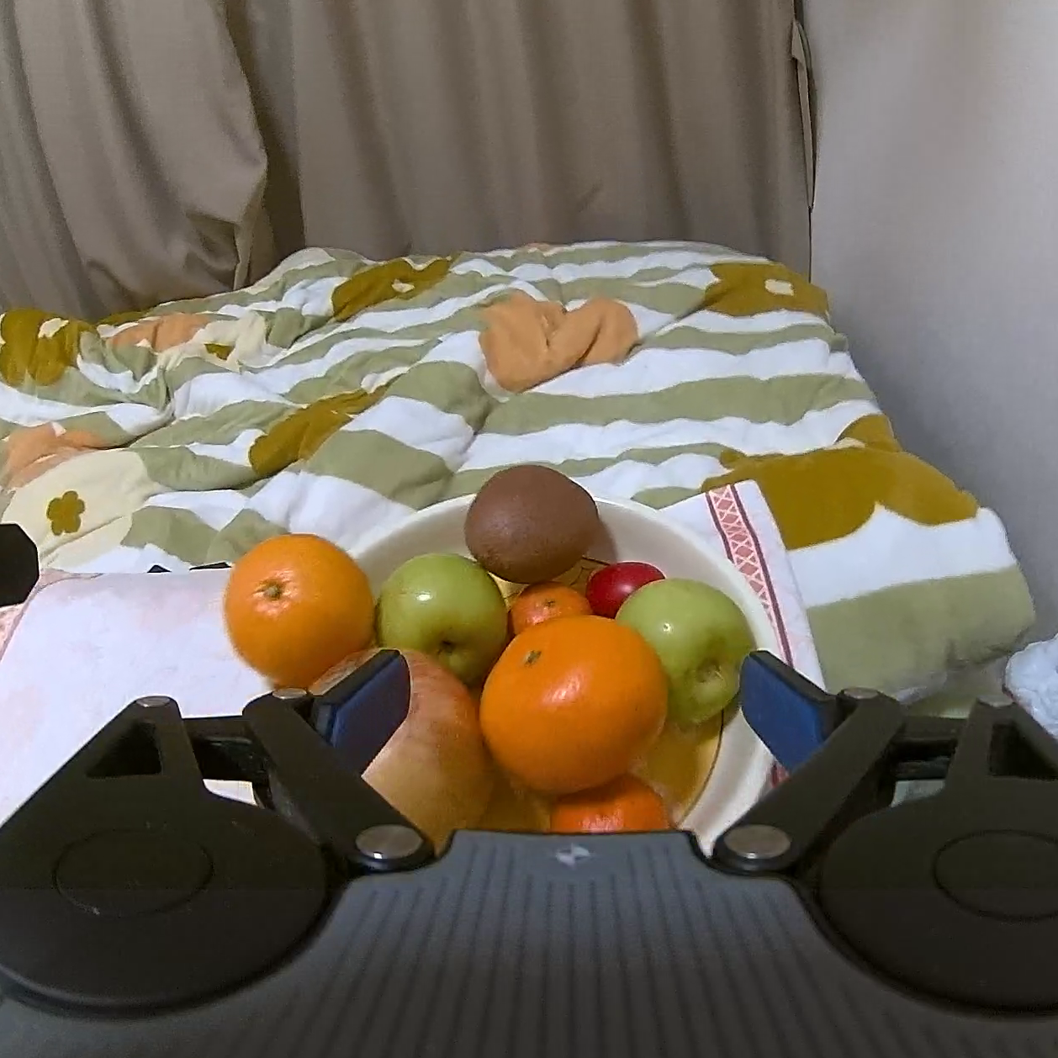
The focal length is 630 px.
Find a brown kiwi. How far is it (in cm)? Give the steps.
Pixel: (531, 520)
Opposite edges: (493, 573), (566, 477)
Span in the image = √((566 - 493)² + (573 - 477)²) = 121 px
Actual span ≈ 5.2 cm
Distance = focal length × actual span / span in the image = 630 × 5.2 / 121 = 27.1 cm
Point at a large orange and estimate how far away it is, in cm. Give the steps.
Pixel: (573, 706)
Opposite edges: (506, 648), (639, 757)
Span in the image = √((639 - 506)² + (757 - 648)²) = 172 px
Actual span ≈ 5.2 cm
Distance = focal length × actual span / span in the image = 630 × 5.2 / 172 = 19.0 cm
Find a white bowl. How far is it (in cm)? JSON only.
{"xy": [634, 531], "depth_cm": 28.2}
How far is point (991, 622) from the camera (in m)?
0.375
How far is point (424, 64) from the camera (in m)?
1.003
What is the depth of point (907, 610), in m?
0.386
